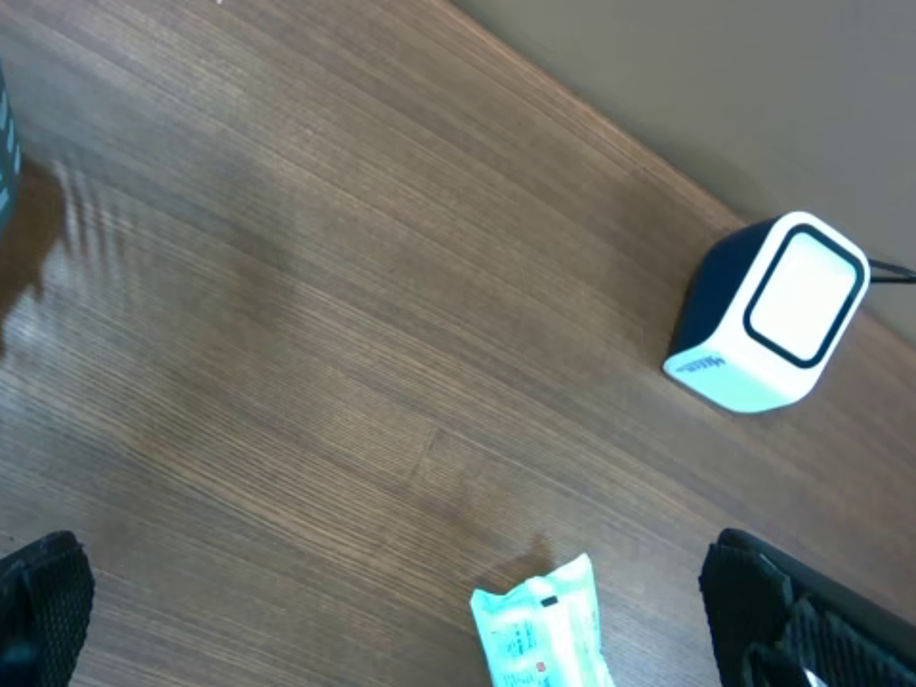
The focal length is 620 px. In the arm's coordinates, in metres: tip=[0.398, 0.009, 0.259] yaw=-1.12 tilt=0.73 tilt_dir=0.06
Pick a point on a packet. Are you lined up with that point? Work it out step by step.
Packet: at (541, 636)
Where the gripper would land, going straight down: (244, 498)
Offset right in the image ≈ 0.184 m
Offset up in the image ≈ -0.084 m
Image right, in the arm's axes = (cos(yaw), sin(yaw)) = (cos(-1.12), sin(-1.12)) = (0.436, -0.900)
Image up, in the arm's axes = (-sin(yaw), cos(yaw)) = (0.900, 0.436)
Move = offset right × image right + offset up × image up = 0.184 × (0.436, -0.900) + (-0.084) × (0.900, 0.436) = (0.005, -0.202) m
Goal = tip + move = (0.398, 0.009) + (0.005, -0.202) = (0.403, -0.193) m
Distance to move = √(0.005² + (-0.202)²) = 0.202 m
Lined up (within 0.02 m)? 0.202 ≥ 0.02, so no
